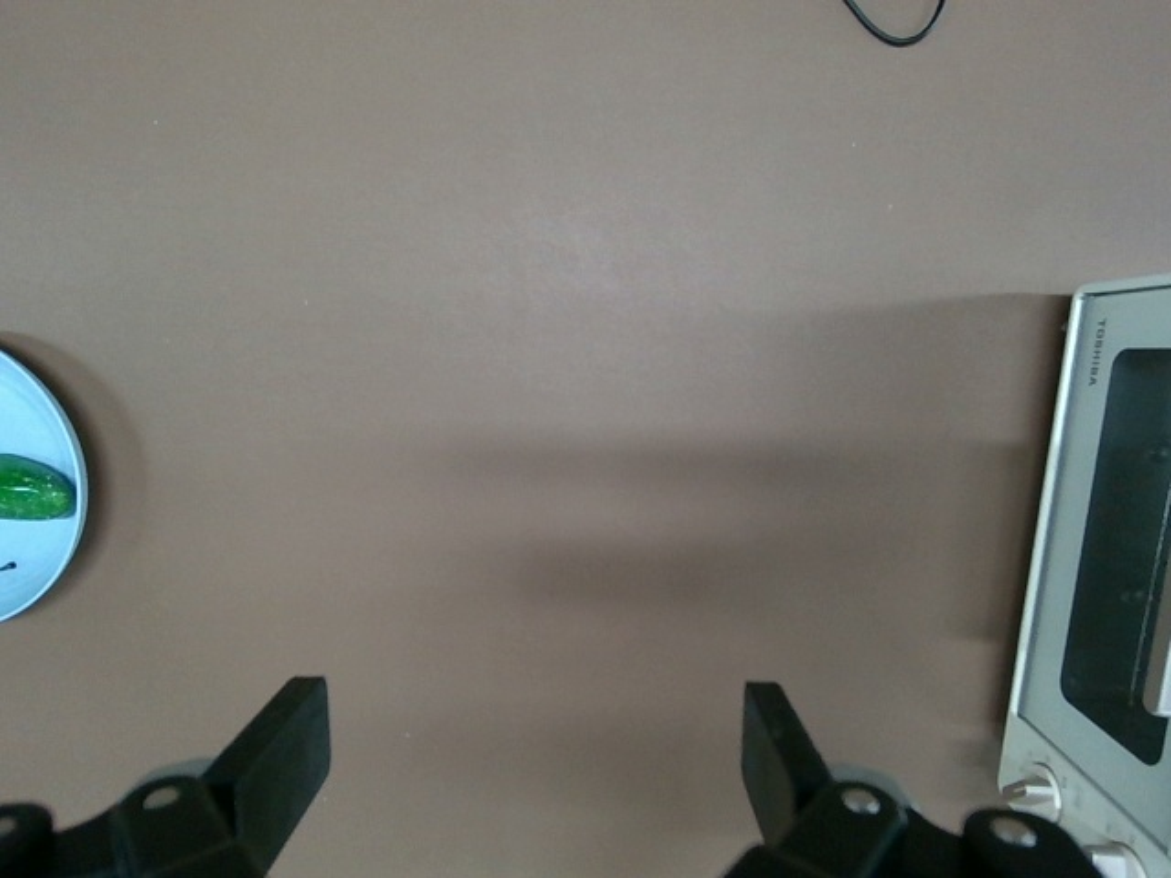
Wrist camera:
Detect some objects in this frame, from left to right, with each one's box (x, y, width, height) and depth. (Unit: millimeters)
- green cucumber: [0, 454, 77, 67]; 507 mm
- light blue plate: [0, 351, 88, 271]; 532 mm

